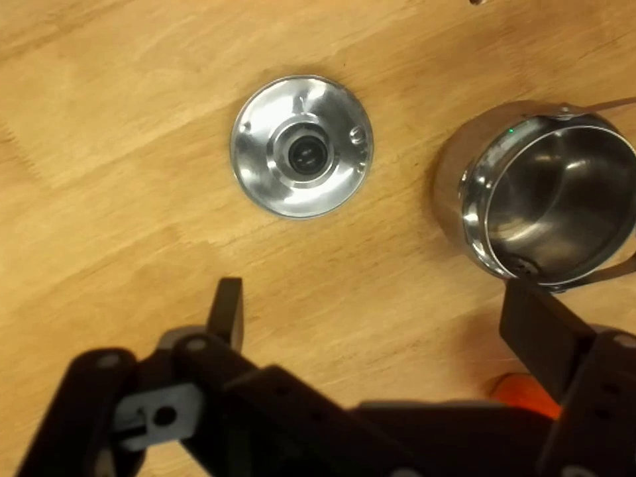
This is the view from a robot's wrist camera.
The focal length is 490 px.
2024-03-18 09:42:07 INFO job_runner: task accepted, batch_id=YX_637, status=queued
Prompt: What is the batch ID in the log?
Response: The batch ID is YX_637.

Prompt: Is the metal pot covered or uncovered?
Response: uncovered

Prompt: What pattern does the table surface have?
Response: wood grain

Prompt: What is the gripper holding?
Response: The gripper doesn't appear to be holding anything.

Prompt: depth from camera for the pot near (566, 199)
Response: Maybe 13.8 inches.

